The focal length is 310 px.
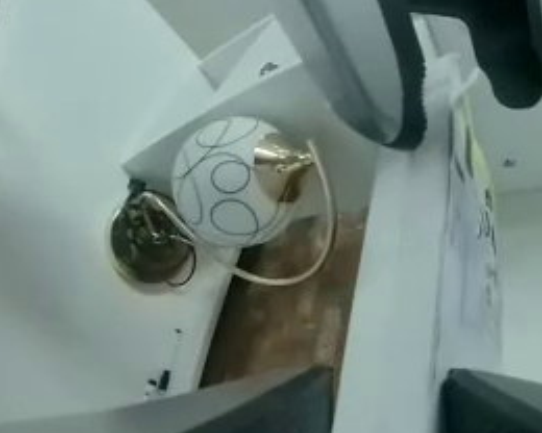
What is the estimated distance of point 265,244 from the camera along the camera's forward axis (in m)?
0.66

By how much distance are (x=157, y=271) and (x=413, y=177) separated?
0.51 m

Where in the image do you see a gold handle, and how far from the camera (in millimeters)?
(332, 234), 292 millimeters

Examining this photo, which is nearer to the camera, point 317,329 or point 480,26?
point 480,26

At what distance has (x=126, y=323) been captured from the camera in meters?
0.52

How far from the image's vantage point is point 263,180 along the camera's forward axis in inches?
10.78

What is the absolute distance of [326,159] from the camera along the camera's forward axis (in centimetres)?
35.6

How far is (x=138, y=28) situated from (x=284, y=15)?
648mm

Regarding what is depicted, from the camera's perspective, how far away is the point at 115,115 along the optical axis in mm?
543

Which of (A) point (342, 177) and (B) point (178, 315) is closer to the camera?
(A) point (342, 177)

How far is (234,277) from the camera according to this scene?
0.67m

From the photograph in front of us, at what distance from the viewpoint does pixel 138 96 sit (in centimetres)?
57.2

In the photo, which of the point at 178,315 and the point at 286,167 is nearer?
the point at 286,167

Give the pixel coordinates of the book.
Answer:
(457, 238)

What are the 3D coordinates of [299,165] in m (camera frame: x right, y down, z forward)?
(0.023, -0.044, 0.272)

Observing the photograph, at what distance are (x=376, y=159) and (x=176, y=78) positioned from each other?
1.534 feet

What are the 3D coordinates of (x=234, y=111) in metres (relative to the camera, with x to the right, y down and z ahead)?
(-0.042, -0.111, 0.342)

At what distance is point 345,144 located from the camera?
32.7 cm

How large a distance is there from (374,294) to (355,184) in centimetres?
30.5
